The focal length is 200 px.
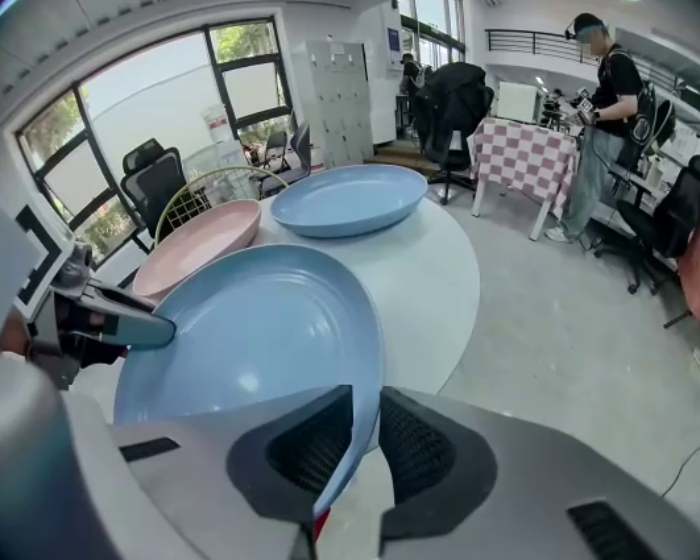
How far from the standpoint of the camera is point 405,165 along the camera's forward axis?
92.28 inches

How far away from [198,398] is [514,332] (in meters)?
1.065

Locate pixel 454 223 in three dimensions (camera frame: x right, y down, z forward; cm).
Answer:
(13.8, -7.8, 24.4)

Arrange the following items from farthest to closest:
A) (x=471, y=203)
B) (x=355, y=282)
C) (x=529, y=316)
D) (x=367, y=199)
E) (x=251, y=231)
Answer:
(x=471, y=203) > (x=529, y=316) > (x=367, y=199) > (x=251, y=231) > (x=355, y=282)

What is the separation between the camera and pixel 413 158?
2421 millimetres

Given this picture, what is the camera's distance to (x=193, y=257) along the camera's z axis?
0.338 metres

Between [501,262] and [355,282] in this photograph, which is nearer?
[355,282]

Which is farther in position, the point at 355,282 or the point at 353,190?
the point at 353,190

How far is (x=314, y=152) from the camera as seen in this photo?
242.4cm

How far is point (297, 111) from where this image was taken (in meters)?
2.381

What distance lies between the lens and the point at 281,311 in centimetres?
15.5

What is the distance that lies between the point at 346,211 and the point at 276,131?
10.752 feet

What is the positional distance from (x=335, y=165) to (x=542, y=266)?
2.689m

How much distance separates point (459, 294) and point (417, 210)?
0.162m

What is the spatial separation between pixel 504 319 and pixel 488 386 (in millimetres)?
350

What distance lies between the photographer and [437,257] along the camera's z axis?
0.674 ft

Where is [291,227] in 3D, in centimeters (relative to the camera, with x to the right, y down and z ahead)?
(-6.5, -5.9, 21.8)

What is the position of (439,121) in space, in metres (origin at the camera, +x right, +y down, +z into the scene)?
(0.651, -1.215, 1.215)

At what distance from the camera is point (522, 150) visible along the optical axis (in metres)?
0.866

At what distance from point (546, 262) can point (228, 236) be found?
1.602m

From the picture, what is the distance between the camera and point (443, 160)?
1.388 meters

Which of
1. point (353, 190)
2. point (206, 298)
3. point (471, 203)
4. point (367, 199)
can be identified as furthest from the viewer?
point (471, 203)

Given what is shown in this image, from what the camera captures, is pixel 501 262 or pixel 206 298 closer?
pixel 206 298
